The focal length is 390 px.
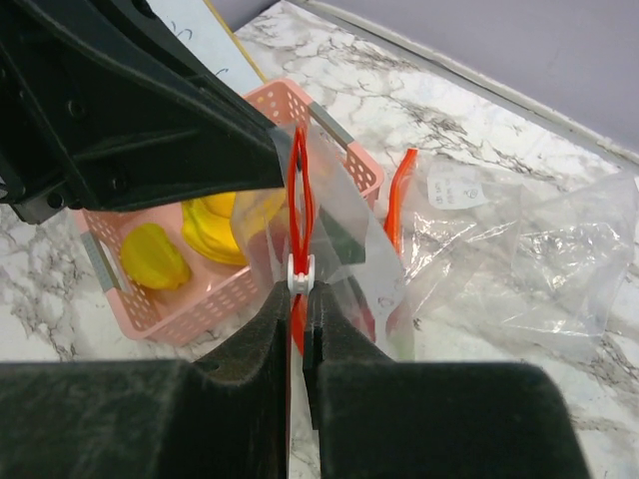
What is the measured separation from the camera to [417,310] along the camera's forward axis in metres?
0.42

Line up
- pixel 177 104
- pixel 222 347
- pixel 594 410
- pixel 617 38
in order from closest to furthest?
pixel 222 347
pixel 177 104
pixel 594 410
pixel 617 38

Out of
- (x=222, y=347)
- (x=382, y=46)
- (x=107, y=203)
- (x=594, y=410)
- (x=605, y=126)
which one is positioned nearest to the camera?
(x=222, y=347)

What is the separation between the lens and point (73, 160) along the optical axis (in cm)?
14.1

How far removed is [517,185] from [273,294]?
446mm

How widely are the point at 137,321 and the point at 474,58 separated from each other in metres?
0.56

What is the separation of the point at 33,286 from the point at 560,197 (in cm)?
65.3

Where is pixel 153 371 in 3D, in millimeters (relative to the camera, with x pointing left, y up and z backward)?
(15, -11, -34)

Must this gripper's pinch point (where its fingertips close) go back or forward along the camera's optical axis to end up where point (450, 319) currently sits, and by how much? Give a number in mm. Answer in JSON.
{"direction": "forward", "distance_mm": 264}

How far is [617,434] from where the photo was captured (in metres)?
0.35

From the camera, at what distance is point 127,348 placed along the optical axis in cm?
43.2

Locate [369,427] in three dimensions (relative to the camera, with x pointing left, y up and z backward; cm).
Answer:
(-0.4, -1.5, -3.1)

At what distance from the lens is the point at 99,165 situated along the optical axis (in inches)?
5.82

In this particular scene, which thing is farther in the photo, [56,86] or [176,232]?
[176,232]

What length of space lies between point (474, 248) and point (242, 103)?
1.225ft

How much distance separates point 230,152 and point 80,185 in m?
0.06

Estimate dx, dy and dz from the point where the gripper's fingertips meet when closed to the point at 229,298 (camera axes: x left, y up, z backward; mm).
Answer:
(87, -40, -251)

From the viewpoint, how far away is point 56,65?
13.1 centimetres

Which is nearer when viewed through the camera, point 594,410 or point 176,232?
point 594,410

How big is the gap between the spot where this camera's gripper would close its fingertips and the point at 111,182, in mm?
86

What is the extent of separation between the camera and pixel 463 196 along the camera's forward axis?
1.580ft

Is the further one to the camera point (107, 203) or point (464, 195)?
point (464, 195)

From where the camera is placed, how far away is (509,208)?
46.7 cm

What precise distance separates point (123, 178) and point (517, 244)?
419 millimetres

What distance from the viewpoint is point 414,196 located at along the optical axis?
1.599ft

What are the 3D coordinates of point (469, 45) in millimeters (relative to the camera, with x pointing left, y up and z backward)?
(-213, 281, -559)

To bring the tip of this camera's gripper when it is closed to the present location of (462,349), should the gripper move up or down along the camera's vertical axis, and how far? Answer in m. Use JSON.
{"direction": "down", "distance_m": 0.092}
